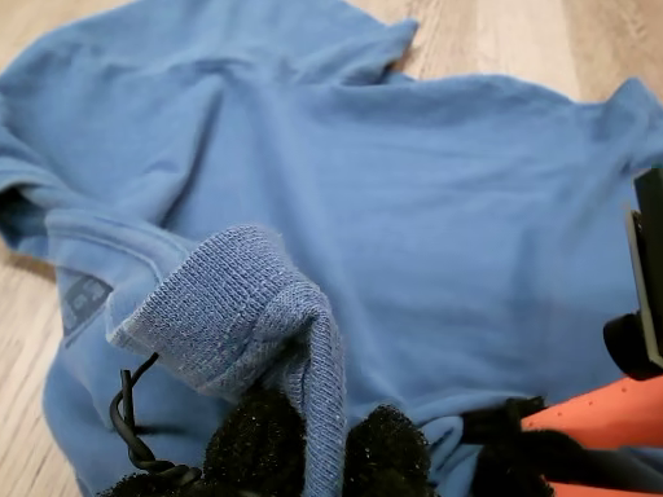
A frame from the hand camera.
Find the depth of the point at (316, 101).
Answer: It's roughly 265 mm from the lens.
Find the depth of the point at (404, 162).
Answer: It's roughly 253 mm from the lens.
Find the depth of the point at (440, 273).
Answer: It's roughly 217 mm from the lens.
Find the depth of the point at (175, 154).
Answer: It's roughly 232 mm from the lens.
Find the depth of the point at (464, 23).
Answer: It's roughly 331 mm from the lens.
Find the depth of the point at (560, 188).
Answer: It's roughly 254 mm from the lens.
